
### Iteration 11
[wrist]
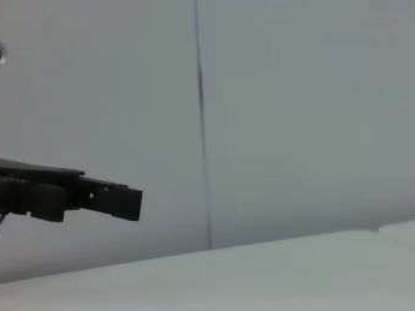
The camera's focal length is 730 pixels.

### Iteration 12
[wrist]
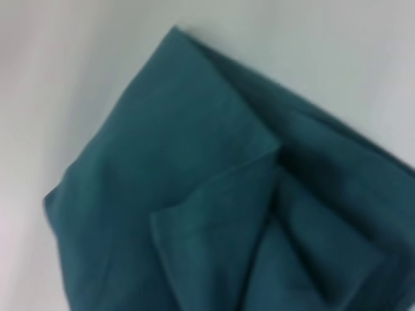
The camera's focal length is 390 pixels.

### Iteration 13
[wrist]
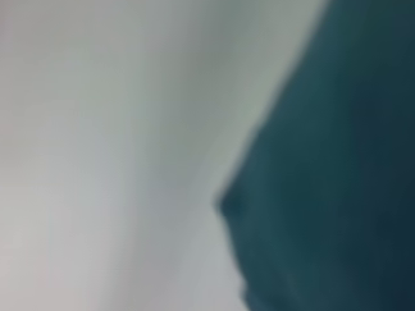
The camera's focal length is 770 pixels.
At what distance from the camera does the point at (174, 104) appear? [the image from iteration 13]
41.3 centimeters

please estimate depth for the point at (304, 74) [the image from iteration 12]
27.9 centimeters

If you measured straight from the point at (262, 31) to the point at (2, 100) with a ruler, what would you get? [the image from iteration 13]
26.3 centimeters

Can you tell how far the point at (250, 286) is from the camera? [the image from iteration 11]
76.0 centimeters

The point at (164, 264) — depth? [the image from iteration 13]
40.2 centimeters

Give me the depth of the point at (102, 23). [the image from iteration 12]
40.7 centimeters

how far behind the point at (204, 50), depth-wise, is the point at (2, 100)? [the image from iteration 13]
16.6 centimeters

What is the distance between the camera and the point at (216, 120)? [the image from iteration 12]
29.0 centimeters

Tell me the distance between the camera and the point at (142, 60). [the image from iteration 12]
36.7 centimeters

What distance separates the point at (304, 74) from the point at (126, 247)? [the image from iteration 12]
17.1 centimeters

